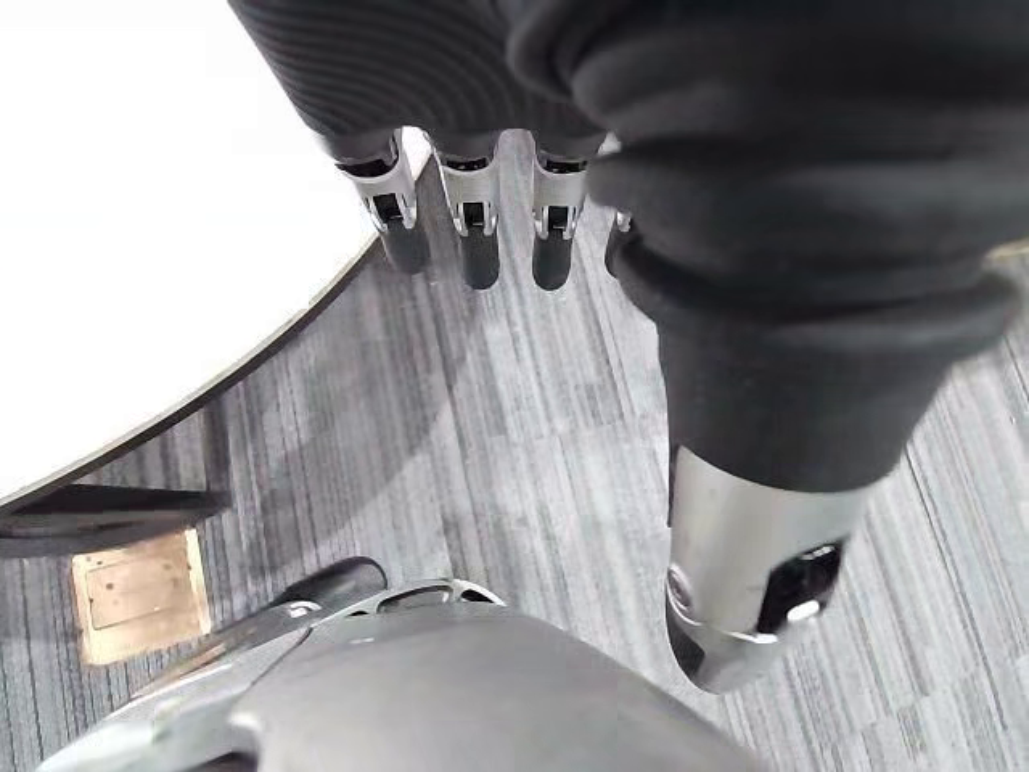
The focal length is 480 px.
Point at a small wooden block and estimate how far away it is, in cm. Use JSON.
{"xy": [140, 594], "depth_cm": 54.1}
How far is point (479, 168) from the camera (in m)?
0.147
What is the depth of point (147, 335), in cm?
24.1
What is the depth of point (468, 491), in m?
0.611
